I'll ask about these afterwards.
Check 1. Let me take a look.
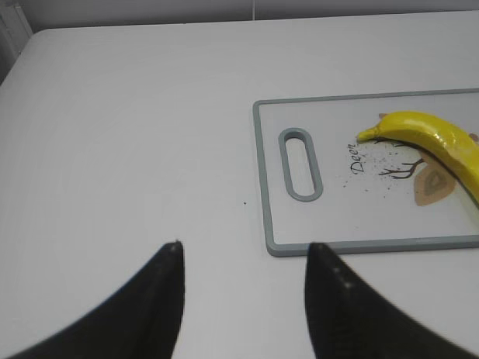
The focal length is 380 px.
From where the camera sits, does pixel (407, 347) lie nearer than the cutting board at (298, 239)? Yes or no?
yes
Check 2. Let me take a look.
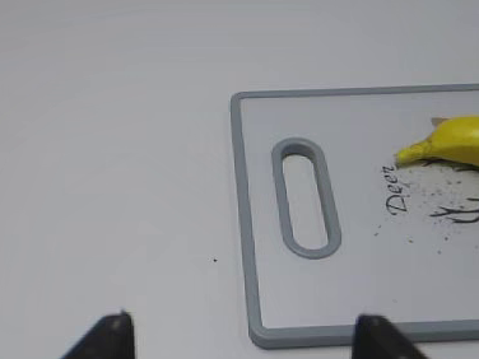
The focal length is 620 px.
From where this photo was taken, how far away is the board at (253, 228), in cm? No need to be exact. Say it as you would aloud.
forty-four centimetres
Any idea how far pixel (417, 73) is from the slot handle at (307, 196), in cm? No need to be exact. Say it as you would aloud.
eighteen centimetres
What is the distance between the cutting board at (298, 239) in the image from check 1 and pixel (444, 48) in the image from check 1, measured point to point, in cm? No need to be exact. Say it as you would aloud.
forty-one centimetres
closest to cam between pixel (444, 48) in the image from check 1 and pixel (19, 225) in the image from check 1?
pixel (19, 225) in the image from check 1
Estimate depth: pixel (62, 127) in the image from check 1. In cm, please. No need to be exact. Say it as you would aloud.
fifty-two centimetres
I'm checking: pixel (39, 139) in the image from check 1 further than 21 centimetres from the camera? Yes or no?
yes
